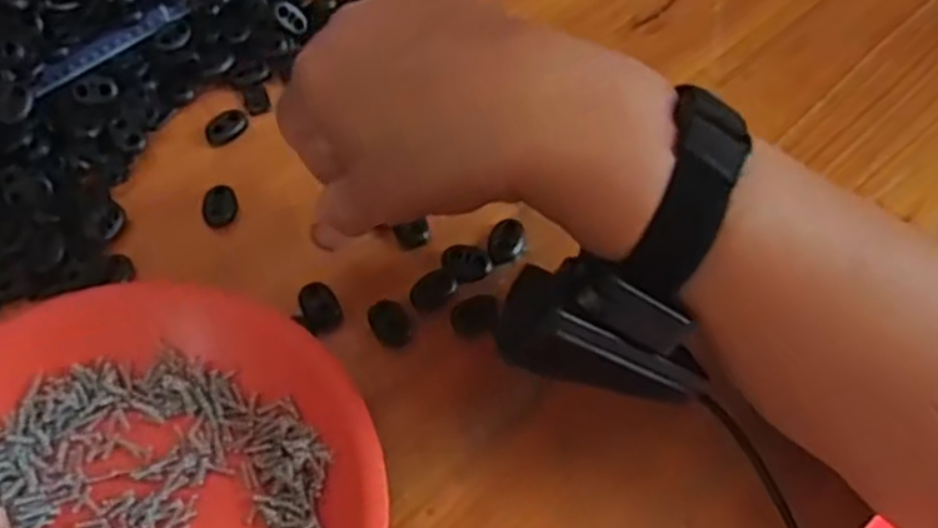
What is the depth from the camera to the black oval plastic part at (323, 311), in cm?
37.0
